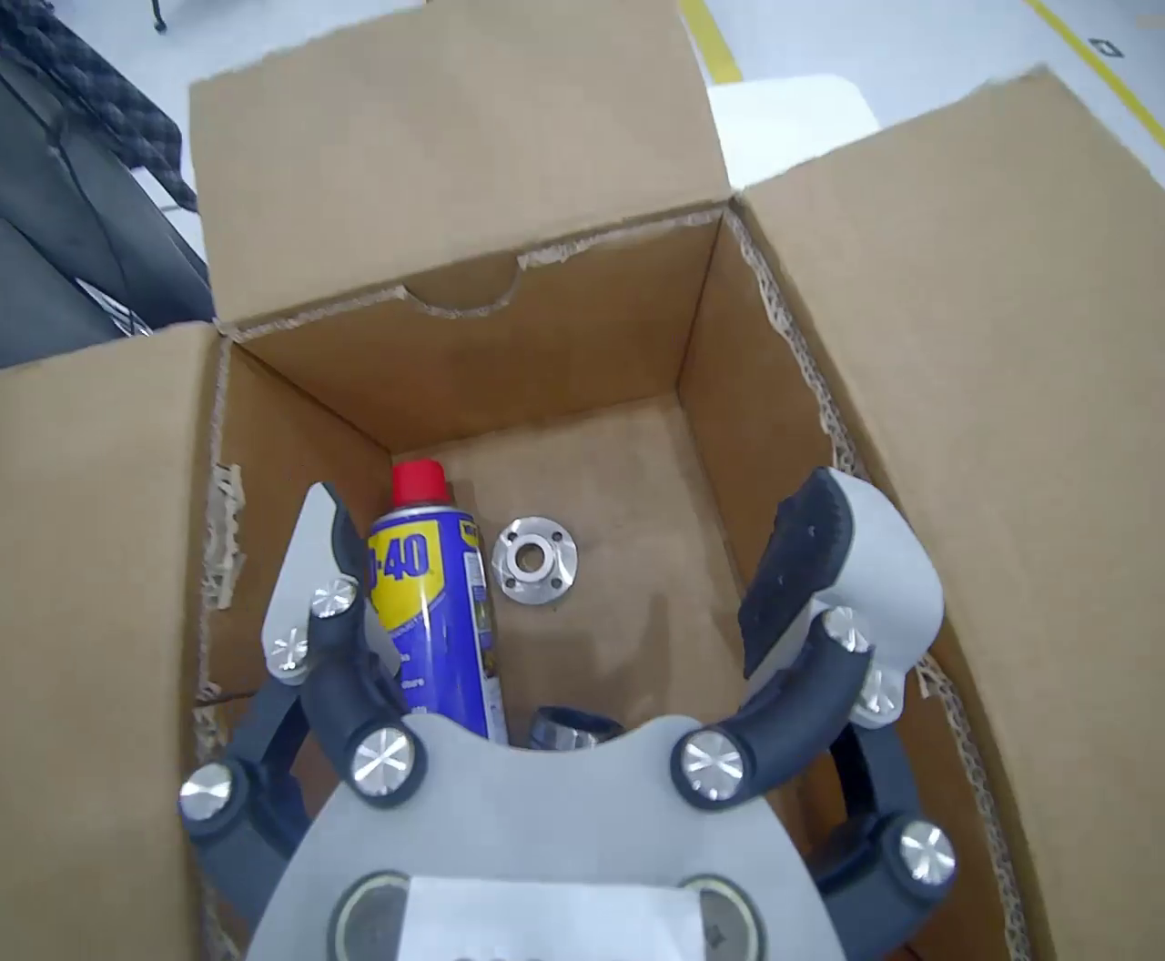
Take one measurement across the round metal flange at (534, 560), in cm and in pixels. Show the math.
True size ≈ 5.5 cm
Opposite edges: (534, 516), (534, 605)
Size in the image = 605 - 516 = 89 px
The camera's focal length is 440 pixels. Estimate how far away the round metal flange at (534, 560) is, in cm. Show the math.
Distance = focal length * true size / size in the image = 440 * 5.5 / 89 = 27.2 cm
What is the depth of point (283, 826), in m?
0.07
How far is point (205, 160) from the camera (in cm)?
18.3
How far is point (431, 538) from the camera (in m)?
0.23
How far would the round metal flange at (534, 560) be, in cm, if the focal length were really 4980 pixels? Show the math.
Distance = focal length * true size / size in the image = 4980 * 5.5 / 89 = 307.8 cm
